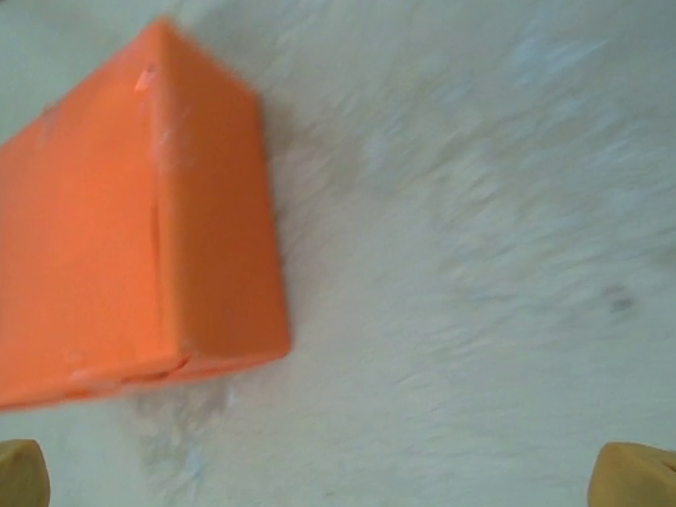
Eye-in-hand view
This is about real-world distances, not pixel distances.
What's the straight distance from point x=17, y=245 over to point x=155, y=280?
=> Roughly 4.6 inches in a straight line.
What's the distance between point x=128, y=384 and point x=143, y=107?
=> Close to 4.9 inches.
Say which is more distant from the camera: point x=466, y=184 or point x=17, y=245.
=> Point x=17, y=245, by depth.
Camera distance of point x=0, y=205?
=> Point x=0, y=205 sits about 11.6 inches away.
